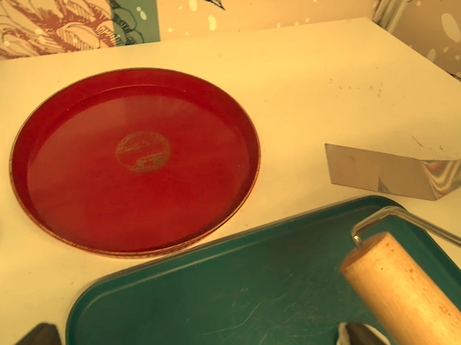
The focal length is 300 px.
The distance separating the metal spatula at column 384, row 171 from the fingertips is 16 in.
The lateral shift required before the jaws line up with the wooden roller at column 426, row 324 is 5 in right.
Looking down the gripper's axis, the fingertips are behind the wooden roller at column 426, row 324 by 2 in.
